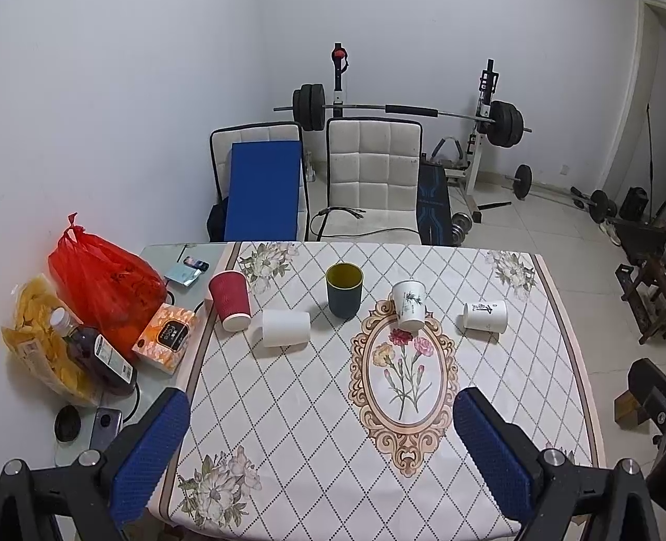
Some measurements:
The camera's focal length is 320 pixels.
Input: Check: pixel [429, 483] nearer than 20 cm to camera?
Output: Nope
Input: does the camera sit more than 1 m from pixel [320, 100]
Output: Yep
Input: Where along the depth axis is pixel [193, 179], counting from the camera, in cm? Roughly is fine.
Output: About 114 cm from the camera.
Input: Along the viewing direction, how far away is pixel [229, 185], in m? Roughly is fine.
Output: That's 1.36 m.
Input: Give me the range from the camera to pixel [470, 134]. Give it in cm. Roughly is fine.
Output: It's 215 cm away.
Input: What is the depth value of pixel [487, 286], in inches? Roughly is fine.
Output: Approximately 28 in.
